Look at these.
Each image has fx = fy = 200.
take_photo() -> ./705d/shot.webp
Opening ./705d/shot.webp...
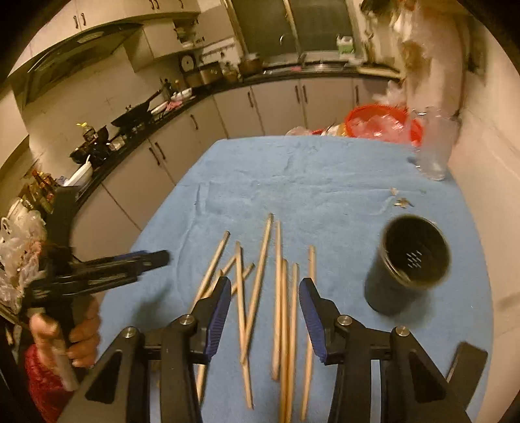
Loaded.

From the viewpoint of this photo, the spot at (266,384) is 181 mm away.
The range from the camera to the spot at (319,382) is 170 mm.
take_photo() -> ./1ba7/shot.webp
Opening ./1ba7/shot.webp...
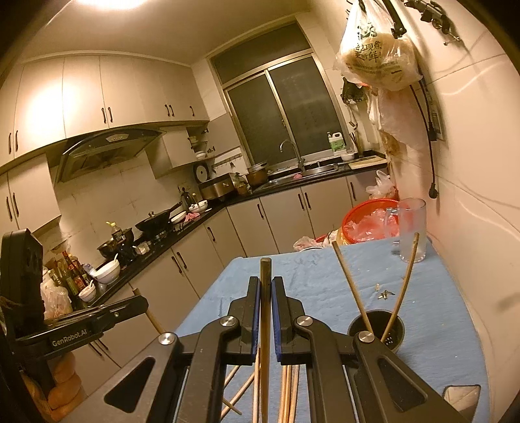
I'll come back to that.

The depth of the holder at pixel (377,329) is 234 mm.
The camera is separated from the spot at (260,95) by 1814 mm.
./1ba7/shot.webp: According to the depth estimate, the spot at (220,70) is 1781 mm from the camera.
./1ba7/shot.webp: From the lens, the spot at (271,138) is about 2011 mm away.
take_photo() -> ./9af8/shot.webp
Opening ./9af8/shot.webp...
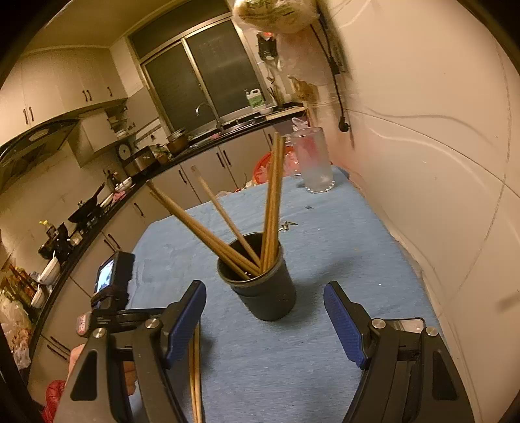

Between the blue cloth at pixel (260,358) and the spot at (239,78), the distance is 2164 mm.
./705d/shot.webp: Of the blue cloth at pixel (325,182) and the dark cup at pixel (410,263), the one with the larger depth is the blue cloth.
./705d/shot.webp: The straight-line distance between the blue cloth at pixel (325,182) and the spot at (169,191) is 1090 mm.
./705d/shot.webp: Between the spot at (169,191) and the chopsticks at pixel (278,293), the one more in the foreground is the chopsticks at pixel (278,293).
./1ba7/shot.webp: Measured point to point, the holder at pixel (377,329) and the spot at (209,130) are 2395 mm apart.
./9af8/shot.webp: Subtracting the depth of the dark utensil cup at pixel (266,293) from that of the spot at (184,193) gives 1432 mm.
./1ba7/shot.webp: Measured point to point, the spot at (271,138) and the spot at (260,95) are 520 mm apart.
